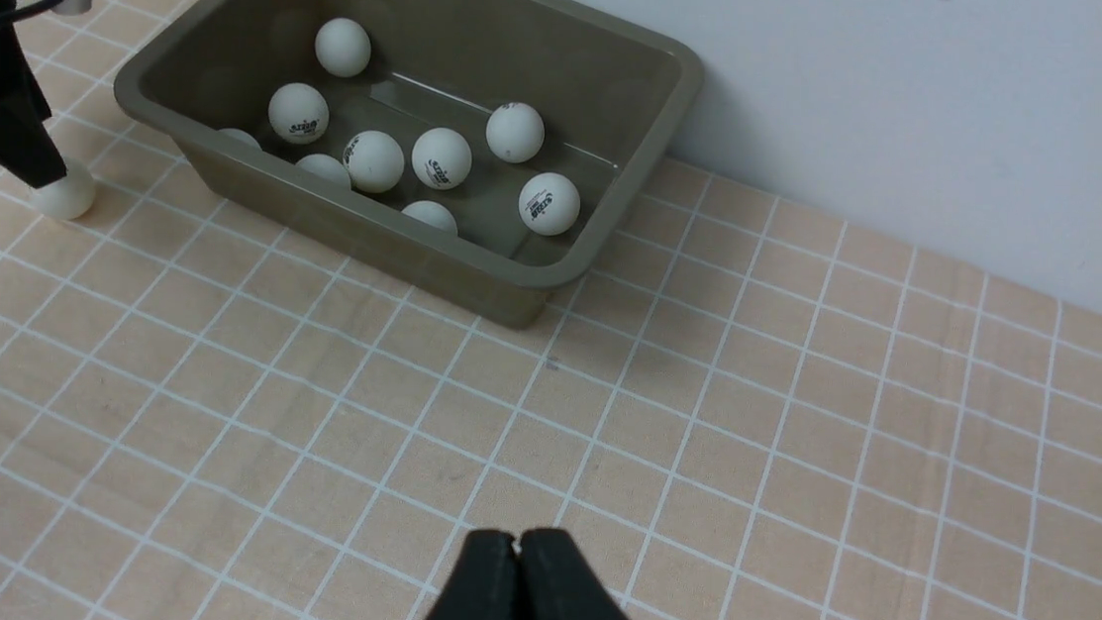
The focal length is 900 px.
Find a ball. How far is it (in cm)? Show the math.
Position in the image: (440, 152)
Edges: (441, 128), (441, 189)
Apparent size = 189 - 128 = 61 px
Physical size ≈ 4.0 cm
Distance from the camera = focal length · physical size / apparent size = 900 · 4.0 / 61 = 59.0 cm
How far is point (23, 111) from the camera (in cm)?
48.9
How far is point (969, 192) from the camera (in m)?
0.57
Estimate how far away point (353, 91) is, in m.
0.66
